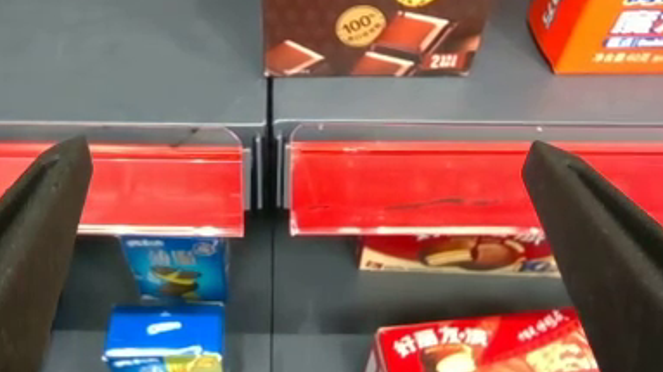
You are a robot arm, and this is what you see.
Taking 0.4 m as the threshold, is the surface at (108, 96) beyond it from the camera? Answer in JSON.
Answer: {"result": false}
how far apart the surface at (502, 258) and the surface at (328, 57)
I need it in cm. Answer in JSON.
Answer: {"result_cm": 42.8}
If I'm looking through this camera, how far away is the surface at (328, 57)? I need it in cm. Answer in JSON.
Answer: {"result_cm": 23.7}
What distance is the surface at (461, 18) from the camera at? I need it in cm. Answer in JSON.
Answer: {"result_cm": 22.7}
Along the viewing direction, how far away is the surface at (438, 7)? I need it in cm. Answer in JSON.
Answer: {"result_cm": 22.2}
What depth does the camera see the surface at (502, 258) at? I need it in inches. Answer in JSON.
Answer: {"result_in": 23.8}
